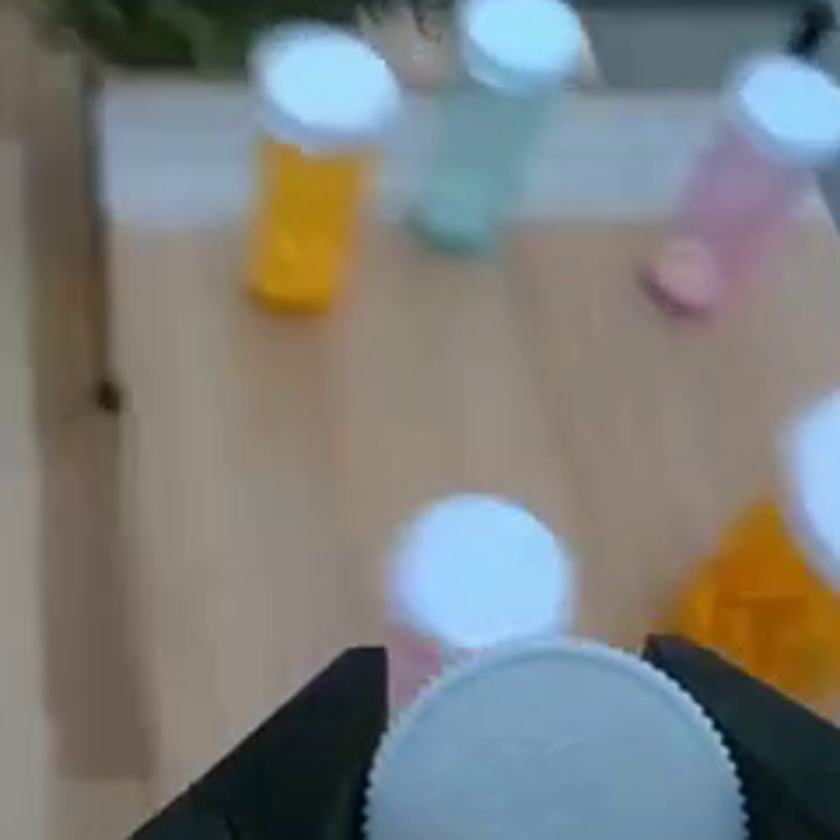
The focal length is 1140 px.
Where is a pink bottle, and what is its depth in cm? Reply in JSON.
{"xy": [785, 124], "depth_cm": 24.3}
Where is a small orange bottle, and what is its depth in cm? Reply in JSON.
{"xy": [327, 85], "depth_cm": 21.8}
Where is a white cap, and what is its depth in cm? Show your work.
Position in the image: (551, 827)
Endpoints: (369, 834), (743, 834)
Size in the image = 743 - 369 = 374 px
True size ≈ 2.6 cm
Depth = focal length · true size / size in the image = 1140 · 2.6 / 374 = 7.9 cm
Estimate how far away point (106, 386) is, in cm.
41.4
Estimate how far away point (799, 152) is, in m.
0.244
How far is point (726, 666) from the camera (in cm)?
9.8
